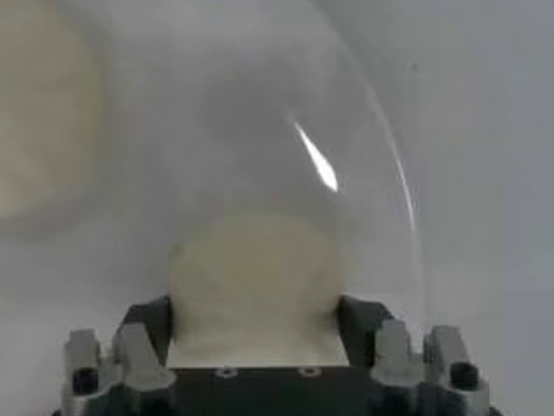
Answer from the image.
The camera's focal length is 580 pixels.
<question>From the camera, how far is the surface at (x=409, y=289) (centimetres)? Digits only.</question>
<answer>26.3</answer>
<question>What depth would a depth sensor at the camera report for the surface at (x=289, y=34) (centimetres)? Digits only.</question>
<answer>22.3</answer>
<question>The surface at (x=458, y=257) closer than 20 centimetres to the lens?</question>
<answer>No</answer>
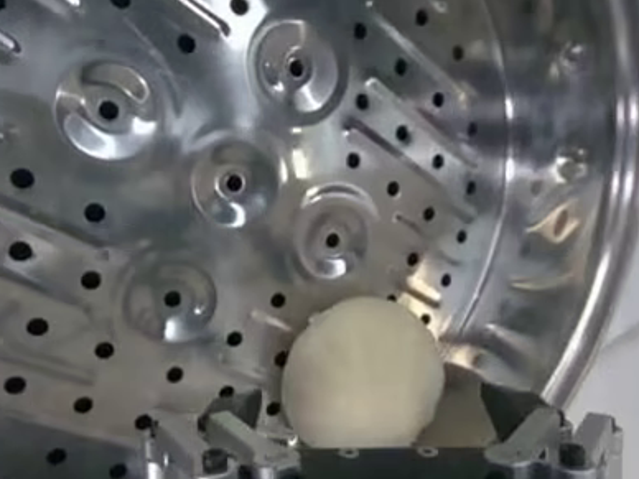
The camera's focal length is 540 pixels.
<question>From the camera, how far is the surface at (x=407, y=400) (centimetres)? Digits only.</question>
<answer>24.1</answer>
<question>What depth would a depth sensor at the camera report for the surface at (x=506, y=208) (centimetres)? Digits only.</question>
<answer>27.3</answer>
<question>The surface at (x=60, y=158) closer than 40 centimetres to the lens?</question>
<answer>Yes</answer>
